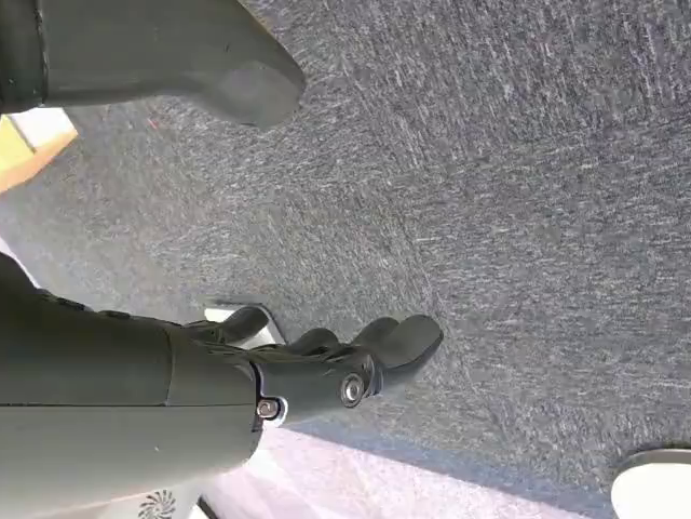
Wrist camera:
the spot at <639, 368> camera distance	0.77 metres
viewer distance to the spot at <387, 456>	1.43 metres
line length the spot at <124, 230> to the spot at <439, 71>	1.27 metres
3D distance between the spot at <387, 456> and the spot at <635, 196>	1.08 metres
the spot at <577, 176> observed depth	0.65 metres
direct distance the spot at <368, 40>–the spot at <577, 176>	0.35 metres
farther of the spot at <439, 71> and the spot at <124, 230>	the spot at <124, 230>
